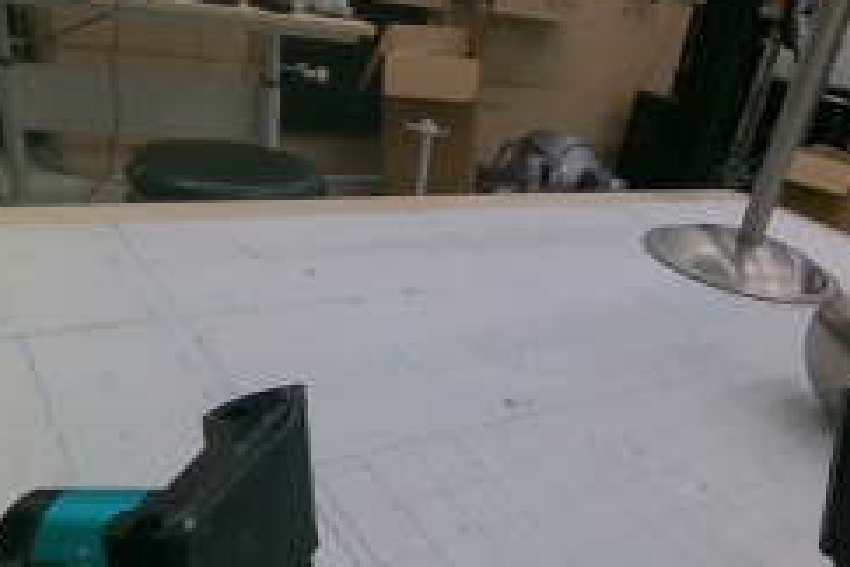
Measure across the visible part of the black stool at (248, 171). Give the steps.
Real size ≈ 29.7 cm
Edges: (127, 171), (316, 171)
Size in the image = 316 - 127 = 189 px
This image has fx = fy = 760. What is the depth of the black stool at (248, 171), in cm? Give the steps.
Distance from the camera = focal length × real size / size in the image = 760 × 29.7 / 189 = 119.4 cm
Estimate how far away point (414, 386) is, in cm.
33.3
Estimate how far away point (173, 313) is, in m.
0.353
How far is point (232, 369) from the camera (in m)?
0.320
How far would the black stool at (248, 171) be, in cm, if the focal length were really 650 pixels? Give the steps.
Distance from the camera = focal length × real size / size in the image = 650 × 29.7 / 189 = 102.1 cm
